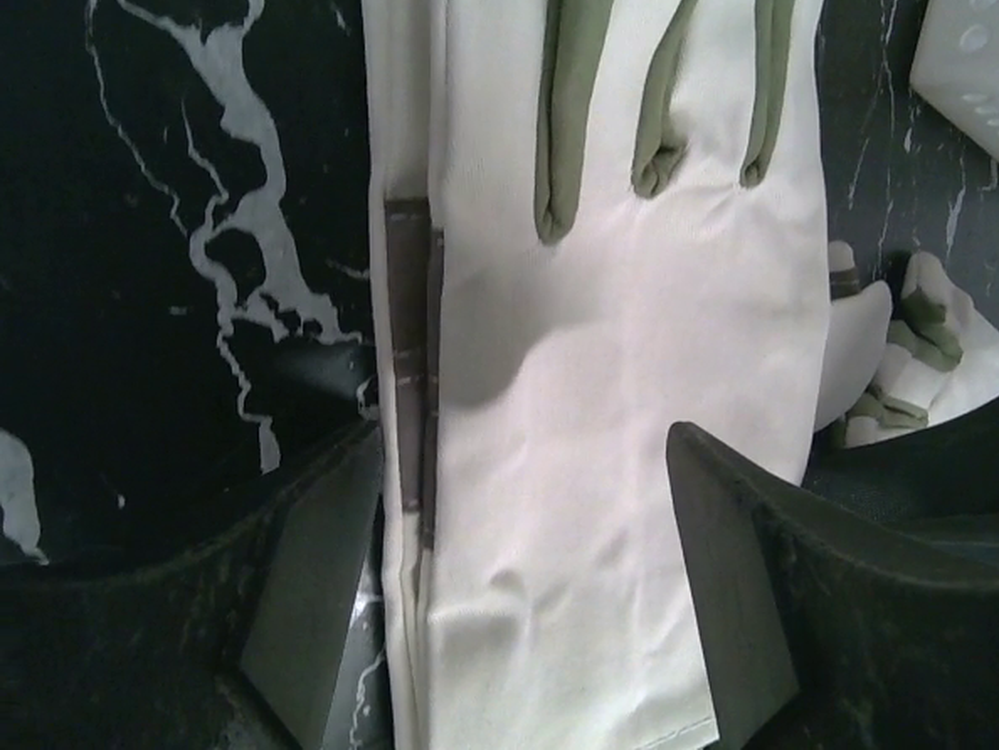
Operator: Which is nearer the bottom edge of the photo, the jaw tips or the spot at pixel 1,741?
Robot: the spot at pixel 1,741
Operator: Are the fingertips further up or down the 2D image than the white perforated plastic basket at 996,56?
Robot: down
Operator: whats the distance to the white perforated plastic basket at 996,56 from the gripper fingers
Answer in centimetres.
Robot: 22.3
